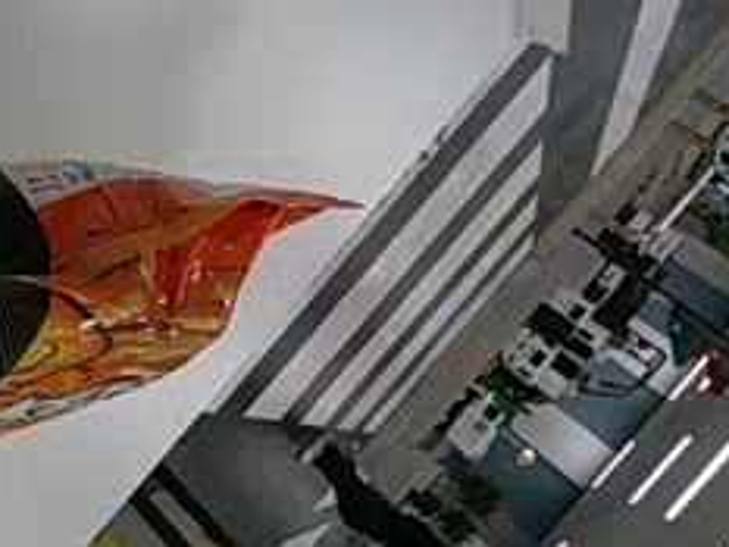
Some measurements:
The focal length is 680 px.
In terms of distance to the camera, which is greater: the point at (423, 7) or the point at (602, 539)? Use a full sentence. Checking the point at (423, 7) against the point at (602, 539), the farther from the camera turns out to be the point at (602, 539).
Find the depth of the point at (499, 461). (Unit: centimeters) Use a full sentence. The distance between the lens and the point at (499, 461) is 1525.3 cm.
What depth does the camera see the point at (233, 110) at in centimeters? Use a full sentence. From where the picture was taken, the point at (233, 110) is about 39.7 cm away.
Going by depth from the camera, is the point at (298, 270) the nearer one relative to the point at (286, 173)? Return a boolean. False
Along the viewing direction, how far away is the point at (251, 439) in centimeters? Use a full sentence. Along the camera's viewing axis, the point at (251, 439) is 359.5 cm out.
